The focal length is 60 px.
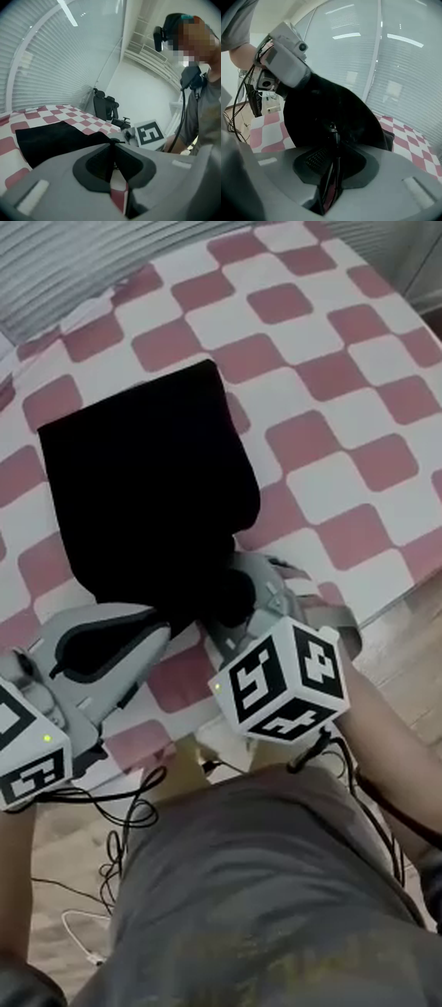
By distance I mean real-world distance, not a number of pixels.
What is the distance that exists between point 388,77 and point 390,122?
30.4cm

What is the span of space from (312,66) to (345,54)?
44.7 cm

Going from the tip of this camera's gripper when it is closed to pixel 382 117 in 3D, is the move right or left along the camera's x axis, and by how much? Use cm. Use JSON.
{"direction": "right", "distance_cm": 33.6}

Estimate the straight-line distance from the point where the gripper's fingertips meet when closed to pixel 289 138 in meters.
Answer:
0.138

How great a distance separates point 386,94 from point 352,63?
1.164 ft

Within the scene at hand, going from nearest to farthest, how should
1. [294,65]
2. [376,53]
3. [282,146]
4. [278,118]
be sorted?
[294,65] → [282,146] → [278,118] → [376,53]

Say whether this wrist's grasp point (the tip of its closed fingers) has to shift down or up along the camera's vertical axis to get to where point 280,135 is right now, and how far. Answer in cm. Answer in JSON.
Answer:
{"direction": "down", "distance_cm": 2.1}

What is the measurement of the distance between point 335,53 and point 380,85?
0.495m

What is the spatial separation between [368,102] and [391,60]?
0.356 meters

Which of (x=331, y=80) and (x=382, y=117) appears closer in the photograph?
(x=382, y=117)

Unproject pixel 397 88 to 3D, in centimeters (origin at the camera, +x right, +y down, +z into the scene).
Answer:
(43.7, -15.0, 29.3)

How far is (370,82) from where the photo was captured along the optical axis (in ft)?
1.278

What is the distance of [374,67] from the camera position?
0.344m

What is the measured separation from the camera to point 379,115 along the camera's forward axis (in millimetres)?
373

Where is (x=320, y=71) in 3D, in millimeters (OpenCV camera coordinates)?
(-129, -427, 655)

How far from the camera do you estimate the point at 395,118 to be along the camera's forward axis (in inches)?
13.64

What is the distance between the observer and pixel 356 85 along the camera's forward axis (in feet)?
1.539

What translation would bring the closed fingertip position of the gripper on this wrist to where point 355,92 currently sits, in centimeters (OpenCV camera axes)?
(18.5, -19.2, 38.2)

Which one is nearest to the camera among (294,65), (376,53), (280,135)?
(294,65)

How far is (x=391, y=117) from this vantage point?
0.361 metres

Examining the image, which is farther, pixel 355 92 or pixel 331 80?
pixel 331 80

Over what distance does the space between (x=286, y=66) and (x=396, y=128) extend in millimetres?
481

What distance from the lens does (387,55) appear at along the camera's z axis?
0.265m

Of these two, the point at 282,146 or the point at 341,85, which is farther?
the point at 341,85

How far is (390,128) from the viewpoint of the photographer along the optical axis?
260 mm

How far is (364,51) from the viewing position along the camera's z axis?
345 mm

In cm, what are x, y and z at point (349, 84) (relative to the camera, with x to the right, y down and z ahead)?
(14.8, -22.0, 49.8)
